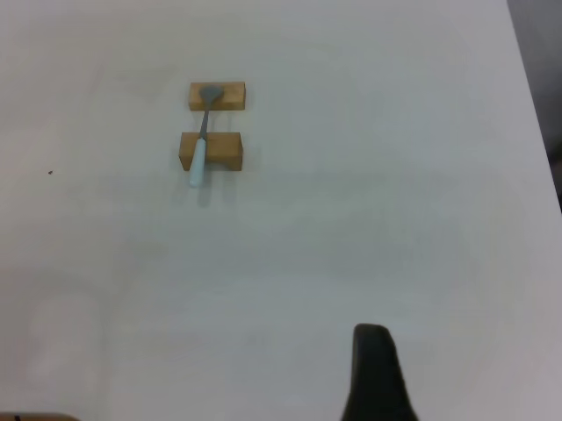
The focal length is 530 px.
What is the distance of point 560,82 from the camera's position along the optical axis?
2.820ft

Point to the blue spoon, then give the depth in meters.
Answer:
(203, 145), 0.525 meters

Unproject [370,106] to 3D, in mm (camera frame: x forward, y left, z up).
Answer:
(582, -102, 118)

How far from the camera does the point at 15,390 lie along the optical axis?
458mm

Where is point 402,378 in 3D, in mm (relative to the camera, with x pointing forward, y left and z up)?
(443, -104, -135)

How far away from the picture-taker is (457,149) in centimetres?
55.0

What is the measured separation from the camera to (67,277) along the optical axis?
506mm

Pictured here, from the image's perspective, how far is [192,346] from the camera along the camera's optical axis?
468 mm

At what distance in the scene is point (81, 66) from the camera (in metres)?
0.630

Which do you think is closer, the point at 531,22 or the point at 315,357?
the point at 315,357

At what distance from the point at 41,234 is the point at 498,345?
434 mm

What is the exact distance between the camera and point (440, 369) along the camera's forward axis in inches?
17.69

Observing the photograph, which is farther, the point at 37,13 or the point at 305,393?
the point at 37,13

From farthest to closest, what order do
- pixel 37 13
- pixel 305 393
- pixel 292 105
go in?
pixel 37 13 → pixel 292 105 → pixel 305 393

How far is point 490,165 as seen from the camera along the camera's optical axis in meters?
0.539

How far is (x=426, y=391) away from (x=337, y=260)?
0.134 m

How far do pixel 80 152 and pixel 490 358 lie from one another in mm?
448

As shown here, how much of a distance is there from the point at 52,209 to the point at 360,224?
1.010ft
